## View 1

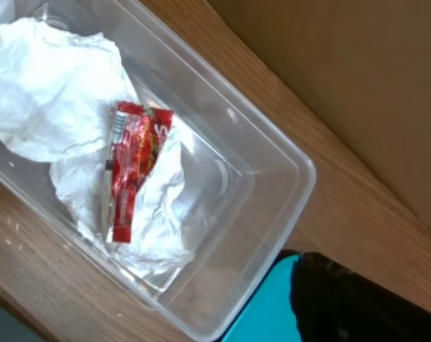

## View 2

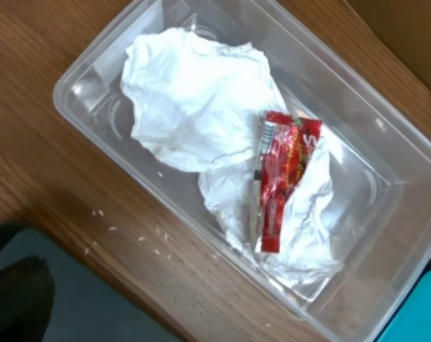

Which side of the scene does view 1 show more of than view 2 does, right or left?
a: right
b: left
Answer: a
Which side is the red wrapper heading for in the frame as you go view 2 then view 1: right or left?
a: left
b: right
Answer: a
